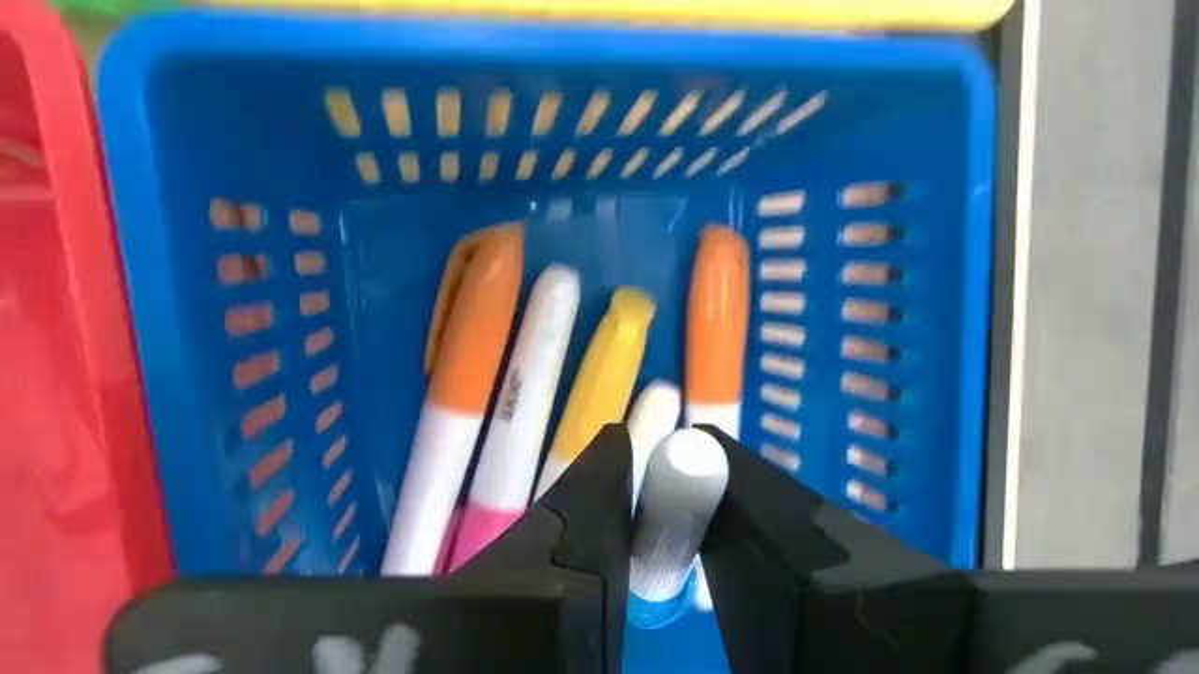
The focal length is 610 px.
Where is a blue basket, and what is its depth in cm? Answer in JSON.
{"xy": [326, 141], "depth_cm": 9.1}
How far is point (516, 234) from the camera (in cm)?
12.4
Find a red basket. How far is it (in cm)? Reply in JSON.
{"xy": [85, 555], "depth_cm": 11.9}
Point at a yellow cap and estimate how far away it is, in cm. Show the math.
Pixel: (602, 392)
Edge pixels: (581, 368), (632, 387)
Size in pixels = √((632 − 581)² + (387 − 368)²) = 54 px
Real size ≈ 1.2 cm
Depth = focal length × real size / size in pixels = 610 × 1.2 / 54 = 13.6 cm
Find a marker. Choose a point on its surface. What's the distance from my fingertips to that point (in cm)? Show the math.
Where the fingertips would meet: at (660, 444), depth ≈ 10.9 cm
Marker: at (506, 474), depth ≈ 12.3 cm
Ahead = object depth − fingertip depth = 12.3 − 10.9 = 1.4 cm
Right of the fingertips ≈ -3.0 cm
Down from the fingertips ≈ 0.9 cm
Distance = √(ahead² + right² + down²) = √(1.4² + (-3.0)² + 0.9²) = 3.4 cm
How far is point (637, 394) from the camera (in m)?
0.139
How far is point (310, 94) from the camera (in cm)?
7.6
